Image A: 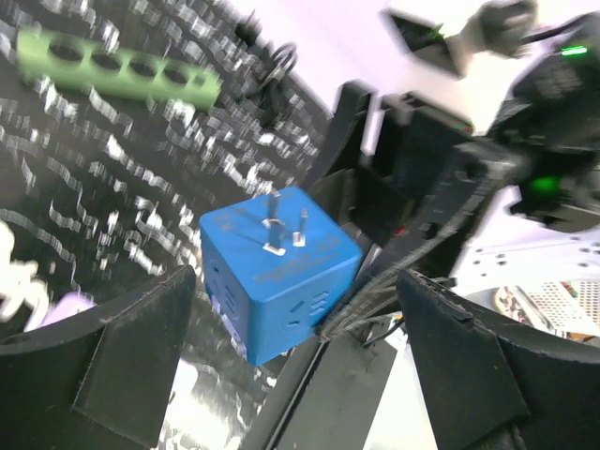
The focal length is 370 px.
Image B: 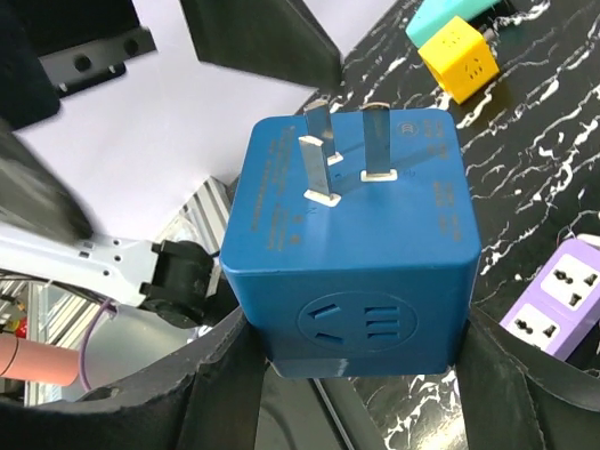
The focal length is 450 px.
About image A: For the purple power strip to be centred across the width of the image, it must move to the right.
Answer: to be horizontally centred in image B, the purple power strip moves left.
